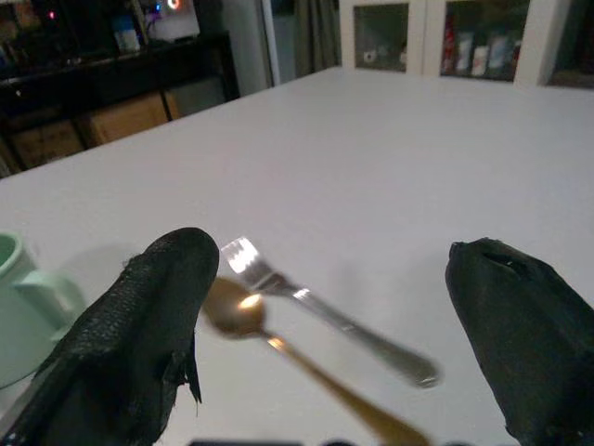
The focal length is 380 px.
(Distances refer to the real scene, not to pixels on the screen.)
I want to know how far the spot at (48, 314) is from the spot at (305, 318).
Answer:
17.9 cm.
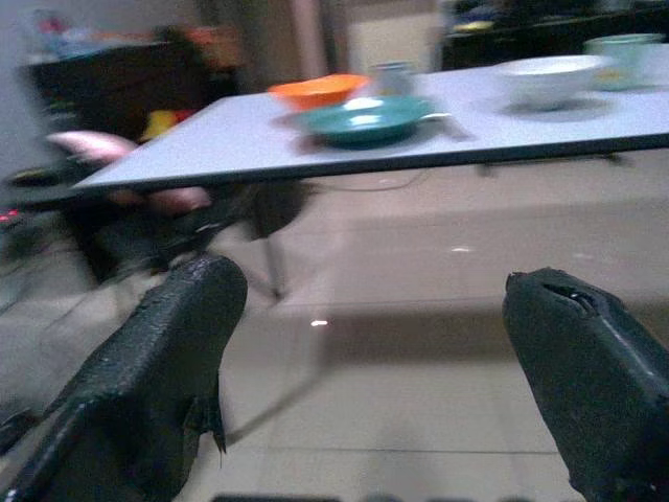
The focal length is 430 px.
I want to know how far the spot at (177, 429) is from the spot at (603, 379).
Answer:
6.8 cm.
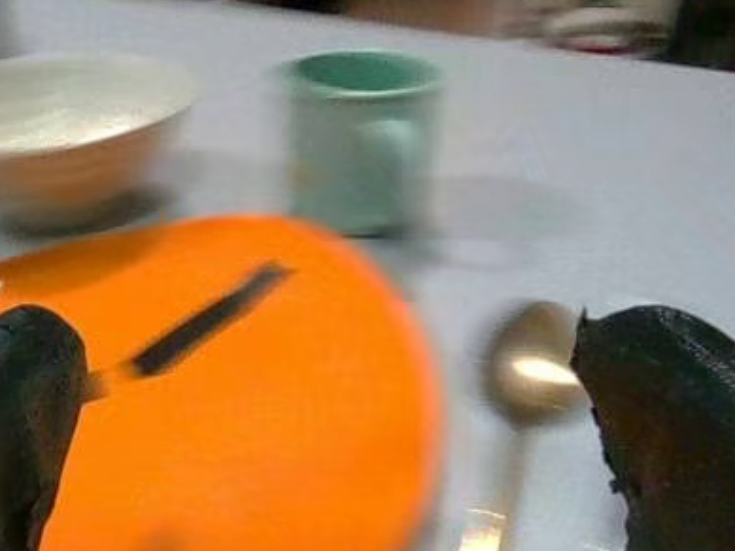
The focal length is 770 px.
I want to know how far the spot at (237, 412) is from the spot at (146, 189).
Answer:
19.7 cm.
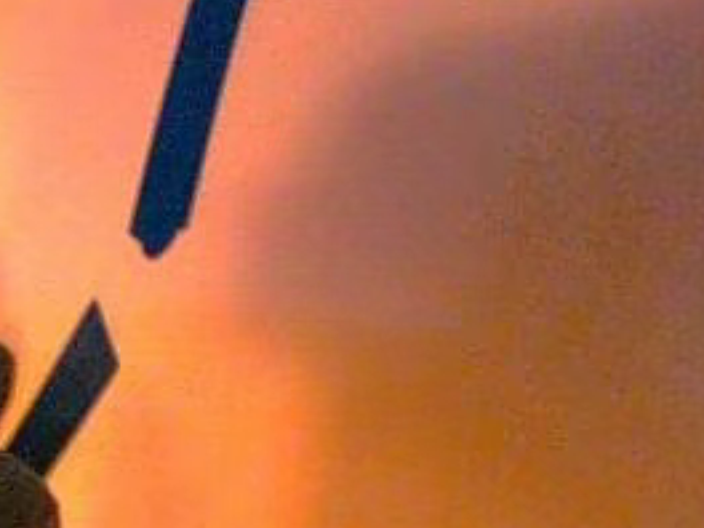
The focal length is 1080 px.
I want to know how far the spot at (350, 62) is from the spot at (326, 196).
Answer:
1.6 cm.
